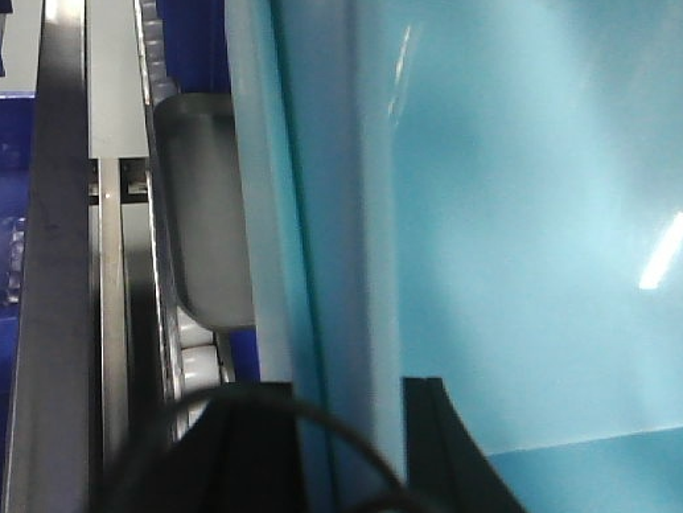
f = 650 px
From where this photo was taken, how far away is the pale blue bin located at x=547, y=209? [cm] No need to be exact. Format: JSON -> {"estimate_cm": 21}
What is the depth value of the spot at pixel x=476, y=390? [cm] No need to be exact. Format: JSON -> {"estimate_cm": 21}
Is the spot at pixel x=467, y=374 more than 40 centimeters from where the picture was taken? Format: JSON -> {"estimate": false}
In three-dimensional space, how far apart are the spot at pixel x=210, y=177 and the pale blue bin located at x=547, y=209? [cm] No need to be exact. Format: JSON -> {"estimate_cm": 35}
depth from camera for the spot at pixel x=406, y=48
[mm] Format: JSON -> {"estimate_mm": 208}
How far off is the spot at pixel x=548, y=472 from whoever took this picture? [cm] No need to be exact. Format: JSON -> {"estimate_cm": 21}
